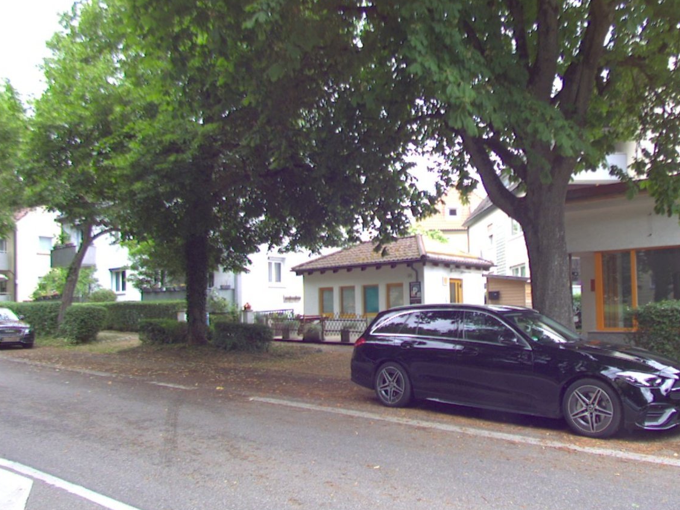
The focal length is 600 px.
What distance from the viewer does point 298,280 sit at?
98.4ft

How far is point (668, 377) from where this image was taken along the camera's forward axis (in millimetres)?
6044

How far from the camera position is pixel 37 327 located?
2402 centimetres

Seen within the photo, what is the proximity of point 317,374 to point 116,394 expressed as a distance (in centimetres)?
408

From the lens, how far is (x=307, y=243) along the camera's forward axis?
17.3m

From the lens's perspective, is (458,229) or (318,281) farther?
(458,229)

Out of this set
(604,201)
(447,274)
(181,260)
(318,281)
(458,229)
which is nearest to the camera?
(604,201)

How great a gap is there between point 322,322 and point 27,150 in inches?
381

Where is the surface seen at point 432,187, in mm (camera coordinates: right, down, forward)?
(2425, -1692, 15617)

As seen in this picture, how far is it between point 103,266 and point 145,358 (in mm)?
21017

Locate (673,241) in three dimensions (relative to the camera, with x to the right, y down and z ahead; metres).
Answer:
(7.61, -0.31, 13.17)

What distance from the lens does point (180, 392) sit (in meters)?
10.1

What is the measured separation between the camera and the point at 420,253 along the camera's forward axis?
20.7 m

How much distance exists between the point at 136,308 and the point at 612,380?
80.7 ft

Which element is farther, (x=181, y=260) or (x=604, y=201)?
(x=181, y=260)

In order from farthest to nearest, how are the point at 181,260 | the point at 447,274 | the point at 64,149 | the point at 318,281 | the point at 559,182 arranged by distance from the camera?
the point at 318,281 → the point at 447,274 → the point at 181,260 → the point at 64,149 → the point at 559,182

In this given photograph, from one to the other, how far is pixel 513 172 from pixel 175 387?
27.4 feet

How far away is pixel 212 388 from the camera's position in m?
10.7

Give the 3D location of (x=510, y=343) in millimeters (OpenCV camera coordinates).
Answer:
(2468, 1241, 8455)

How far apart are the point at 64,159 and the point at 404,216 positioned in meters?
8.65

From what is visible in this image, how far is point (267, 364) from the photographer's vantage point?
1476 centimetres

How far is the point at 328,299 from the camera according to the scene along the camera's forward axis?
2404 centimetres

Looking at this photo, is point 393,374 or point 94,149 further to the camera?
point 94,149
